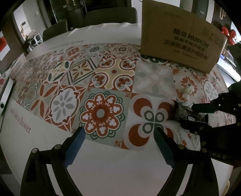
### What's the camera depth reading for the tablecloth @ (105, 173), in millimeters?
Around 110 millimeters.

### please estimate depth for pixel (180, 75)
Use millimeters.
Around 184 millimeters.

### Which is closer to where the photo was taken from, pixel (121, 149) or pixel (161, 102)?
Pixel (121, 149).

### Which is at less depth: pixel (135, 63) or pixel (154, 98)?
Pixel (154, 98).

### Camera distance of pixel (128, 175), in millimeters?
Around 107 millimeters.

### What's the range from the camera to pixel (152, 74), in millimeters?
Around 188 millimeters.

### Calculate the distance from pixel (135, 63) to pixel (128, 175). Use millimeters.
Around 229 millimeters.

